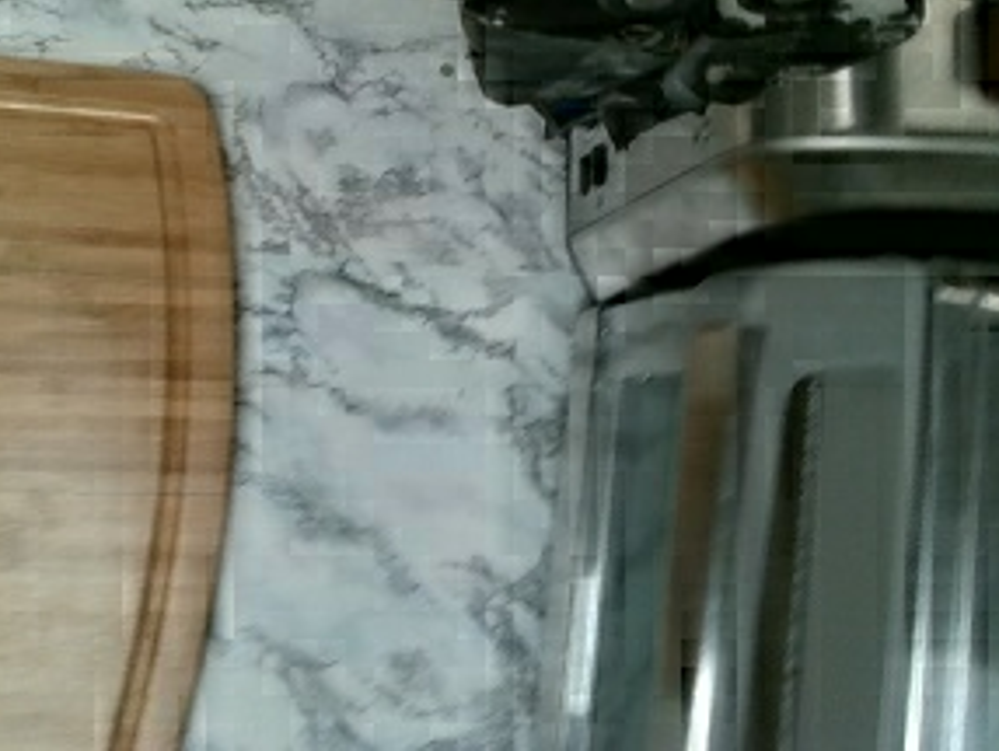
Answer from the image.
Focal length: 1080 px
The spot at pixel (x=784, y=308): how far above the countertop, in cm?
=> 21.8 centimeters
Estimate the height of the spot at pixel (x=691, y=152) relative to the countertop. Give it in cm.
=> 13.5 centimeters
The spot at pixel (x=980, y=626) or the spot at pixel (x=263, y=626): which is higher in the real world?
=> the spot at pixel (x=980, y=626)
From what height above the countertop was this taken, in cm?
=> 44.8 centimeters
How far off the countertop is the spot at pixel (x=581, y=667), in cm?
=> 5.4 centimeters
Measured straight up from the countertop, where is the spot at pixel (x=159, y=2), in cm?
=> 0.0 centimeters
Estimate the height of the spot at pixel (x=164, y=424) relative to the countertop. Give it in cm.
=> 1.7 centimeters
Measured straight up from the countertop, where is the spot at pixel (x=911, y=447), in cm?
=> 20.4 centimeters
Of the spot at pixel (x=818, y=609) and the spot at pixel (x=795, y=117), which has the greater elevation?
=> the spot at pixel (x=818, y=609)
